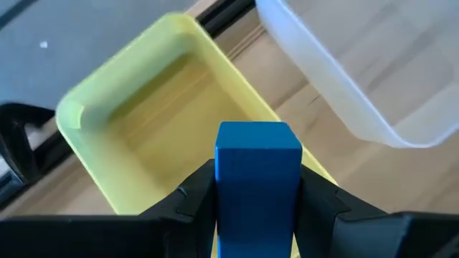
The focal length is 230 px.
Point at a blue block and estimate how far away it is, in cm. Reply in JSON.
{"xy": [257, 172], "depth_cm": 8.0}
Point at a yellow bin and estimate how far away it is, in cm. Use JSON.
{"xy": [107, 115], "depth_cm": 20.9}
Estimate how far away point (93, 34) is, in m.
0.25
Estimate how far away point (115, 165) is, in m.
0.19
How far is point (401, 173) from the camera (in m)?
0.20
